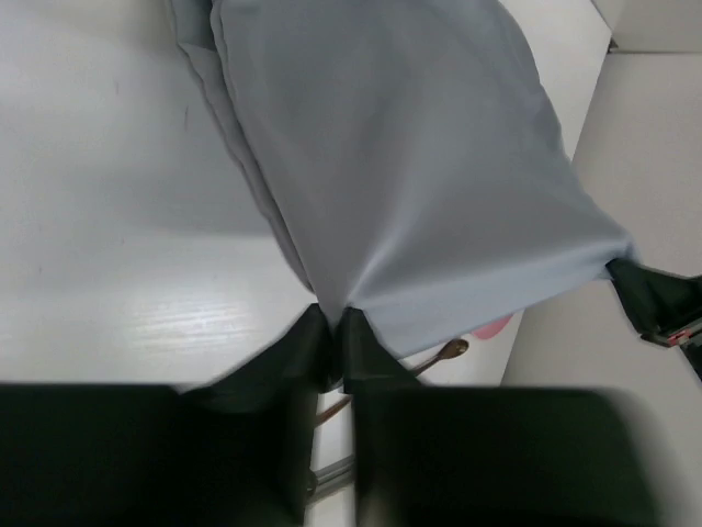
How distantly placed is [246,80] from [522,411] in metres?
0.27

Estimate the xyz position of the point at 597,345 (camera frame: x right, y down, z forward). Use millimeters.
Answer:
(482, 152, 836)

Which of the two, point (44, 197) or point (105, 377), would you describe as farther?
point (105, 377)

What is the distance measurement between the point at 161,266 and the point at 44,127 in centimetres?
11.1

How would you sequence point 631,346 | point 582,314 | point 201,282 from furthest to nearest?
point 582,314 > point 631,346 > point 201,282

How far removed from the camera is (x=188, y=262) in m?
0.33

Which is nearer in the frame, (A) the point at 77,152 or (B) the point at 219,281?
(A) the point at 77,152

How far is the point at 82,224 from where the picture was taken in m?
0.27

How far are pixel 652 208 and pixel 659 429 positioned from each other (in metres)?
0.40

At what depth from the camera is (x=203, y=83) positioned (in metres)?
0.29

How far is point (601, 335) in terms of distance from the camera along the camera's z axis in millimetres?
832

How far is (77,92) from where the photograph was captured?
0.813 feet

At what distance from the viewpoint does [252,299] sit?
383 mm

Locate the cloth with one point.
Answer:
(406, 165)

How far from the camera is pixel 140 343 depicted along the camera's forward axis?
324 mm

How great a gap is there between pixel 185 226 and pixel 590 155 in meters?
0.81

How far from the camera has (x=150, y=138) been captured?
0.28 meters

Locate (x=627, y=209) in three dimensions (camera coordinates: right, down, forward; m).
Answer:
(0.519, -0.109, 0.800)
